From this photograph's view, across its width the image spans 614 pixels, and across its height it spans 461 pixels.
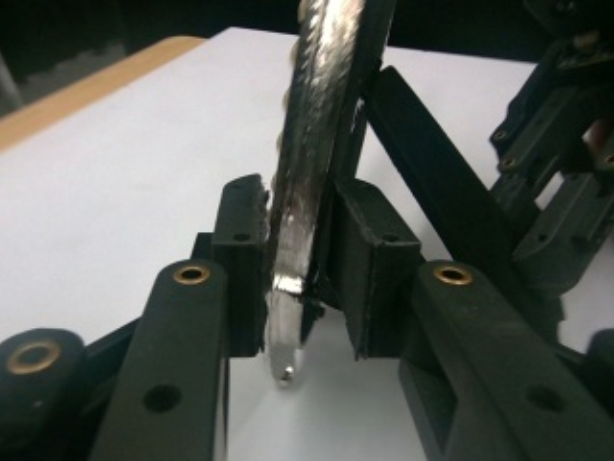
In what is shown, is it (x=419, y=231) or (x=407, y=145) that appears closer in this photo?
(x=407, y=145)

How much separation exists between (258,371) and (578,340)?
148mm

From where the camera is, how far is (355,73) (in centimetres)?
9.4

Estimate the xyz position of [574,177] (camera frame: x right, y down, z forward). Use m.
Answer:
(0.097, -0.019, 0.160)

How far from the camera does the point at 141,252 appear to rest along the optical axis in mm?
238

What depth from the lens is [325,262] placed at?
10.7 centimetres

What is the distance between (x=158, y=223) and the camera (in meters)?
0.26

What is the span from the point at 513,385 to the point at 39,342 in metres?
0.07

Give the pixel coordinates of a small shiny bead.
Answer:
(290, 371)

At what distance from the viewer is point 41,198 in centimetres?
27.3

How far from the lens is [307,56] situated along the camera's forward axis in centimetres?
9.2

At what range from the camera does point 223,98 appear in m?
0.39

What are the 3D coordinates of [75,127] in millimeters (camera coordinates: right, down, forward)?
(-202, -90, 347)

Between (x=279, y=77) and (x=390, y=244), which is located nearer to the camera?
(x=390, y=244)

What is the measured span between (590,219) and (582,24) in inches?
3.62

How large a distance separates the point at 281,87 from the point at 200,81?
0.283ft

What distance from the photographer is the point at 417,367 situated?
0.278ft

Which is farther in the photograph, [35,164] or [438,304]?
[35,164]
